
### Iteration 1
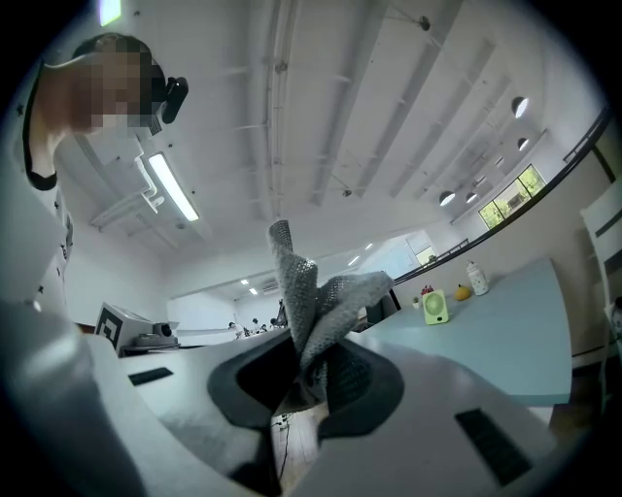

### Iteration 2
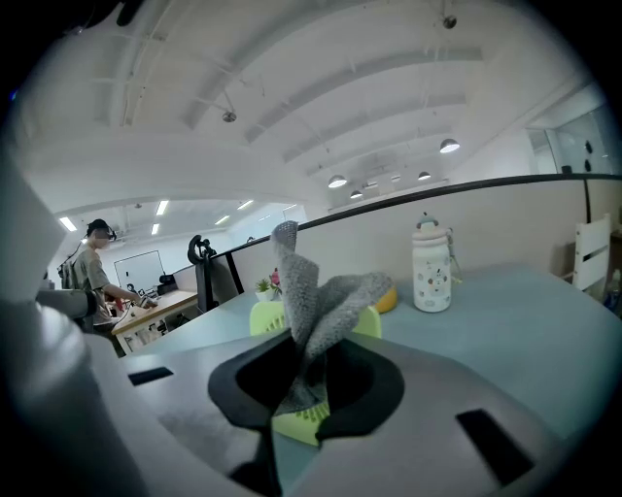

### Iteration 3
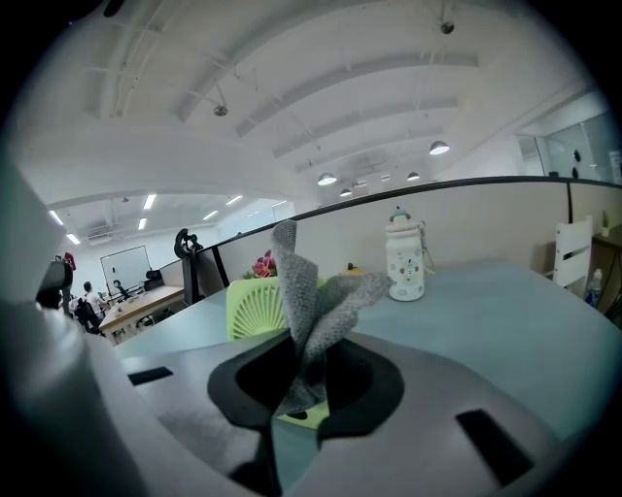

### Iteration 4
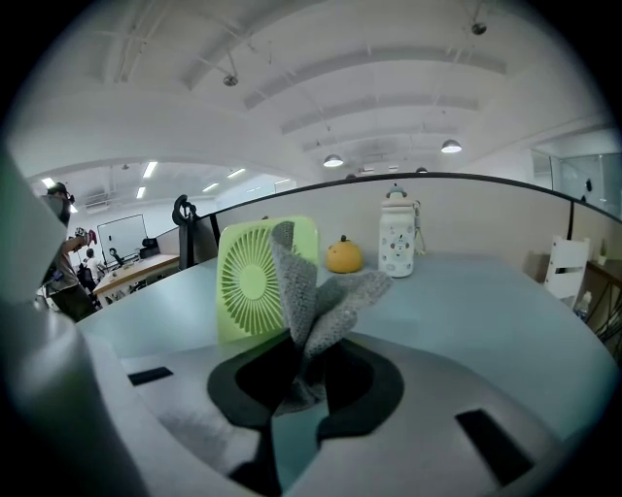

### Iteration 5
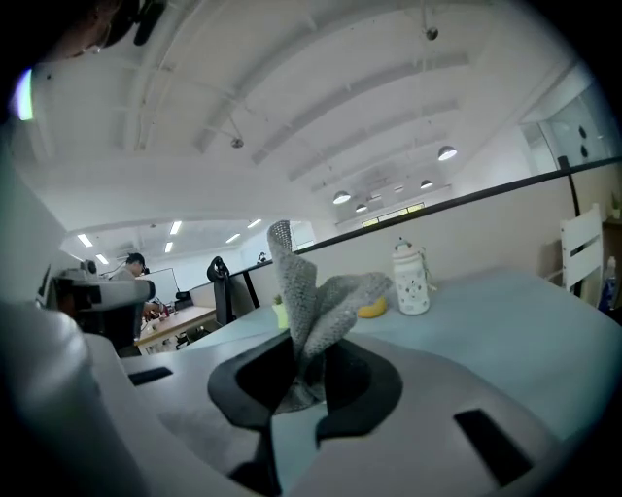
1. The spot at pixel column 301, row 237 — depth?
Maybe 5.68 meters.
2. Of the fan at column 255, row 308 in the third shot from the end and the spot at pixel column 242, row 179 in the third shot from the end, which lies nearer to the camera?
The fan at column 255, row 308 in the third shot from the end is closer to the camera.
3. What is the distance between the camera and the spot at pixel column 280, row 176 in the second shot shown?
Close to 3.87 meters.
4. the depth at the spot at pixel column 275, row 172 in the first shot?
Depth: 2.28 meters.
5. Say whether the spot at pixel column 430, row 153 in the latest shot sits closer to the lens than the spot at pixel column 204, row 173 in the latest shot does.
no
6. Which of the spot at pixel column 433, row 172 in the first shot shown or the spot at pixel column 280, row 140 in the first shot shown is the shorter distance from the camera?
The spot at pixel column 280, row 140 in the first shot shown is closer to the camera.
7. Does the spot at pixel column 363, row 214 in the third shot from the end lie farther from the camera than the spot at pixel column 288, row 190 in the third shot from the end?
no
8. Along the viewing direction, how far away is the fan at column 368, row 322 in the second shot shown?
Depth: 0.11 meters.
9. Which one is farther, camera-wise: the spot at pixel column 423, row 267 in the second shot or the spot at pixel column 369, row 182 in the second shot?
My answer is the spot at pixel column 369, row 182 in the second shot.
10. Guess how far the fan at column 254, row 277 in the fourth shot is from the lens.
Estimated at 0.14 meters.
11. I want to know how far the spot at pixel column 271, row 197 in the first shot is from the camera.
Roughly 2.76 meters.
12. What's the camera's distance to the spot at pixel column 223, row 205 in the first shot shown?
The camera is 2.62 meters from the spot at pixel column 223, row 205 in the first shot shown.
